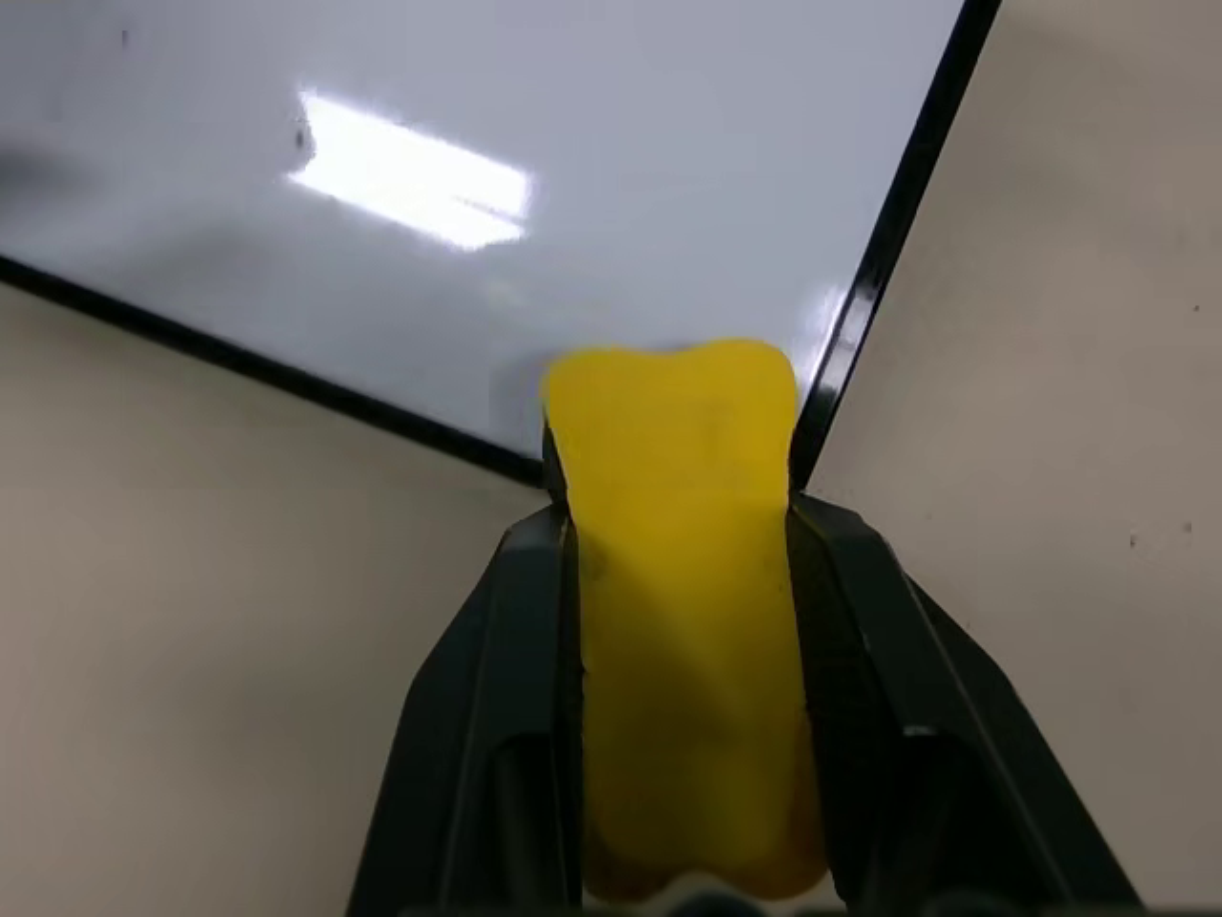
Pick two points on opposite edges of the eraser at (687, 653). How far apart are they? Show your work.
True size ≈ 6.1 cm
Opposite edges: (667, 352), (703, 872)
Size in the image = sqrt((703 - 667)^2 + (872 - 352)^2) = 521 px
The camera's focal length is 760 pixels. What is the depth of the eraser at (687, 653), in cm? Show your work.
Distance from the camera = focal length * true size / size in the image = 760 * 6.1 / 521 = 8.9 cm
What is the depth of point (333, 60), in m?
0.105
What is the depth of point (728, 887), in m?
0.080
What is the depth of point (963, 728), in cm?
6.2
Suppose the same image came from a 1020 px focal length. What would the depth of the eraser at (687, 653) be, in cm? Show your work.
Distance from the camera = focal length * true size / size in the image = 1020 * 6.1 / 521 = 11.9 cm
